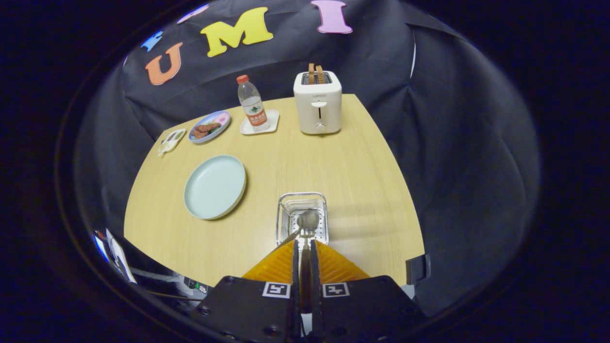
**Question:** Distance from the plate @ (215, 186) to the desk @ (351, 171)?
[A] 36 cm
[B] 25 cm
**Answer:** [A]

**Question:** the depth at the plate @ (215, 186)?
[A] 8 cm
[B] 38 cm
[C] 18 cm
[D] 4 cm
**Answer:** [B]

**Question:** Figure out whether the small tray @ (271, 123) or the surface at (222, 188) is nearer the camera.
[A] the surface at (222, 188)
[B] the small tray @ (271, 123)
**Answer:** [A]

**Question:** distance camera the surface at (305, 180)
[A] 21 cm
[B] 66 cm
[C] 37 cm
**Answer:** [C]

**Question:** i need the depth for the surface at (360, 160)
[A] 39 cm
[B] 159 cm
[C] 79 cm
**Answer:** [A]

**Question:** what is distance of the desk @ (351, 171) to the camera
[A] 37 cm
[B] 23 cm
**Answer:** [A]

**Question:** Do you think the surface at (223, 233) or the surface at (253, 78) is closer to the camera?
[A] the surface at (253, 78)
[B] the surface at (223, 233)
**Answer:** [B]

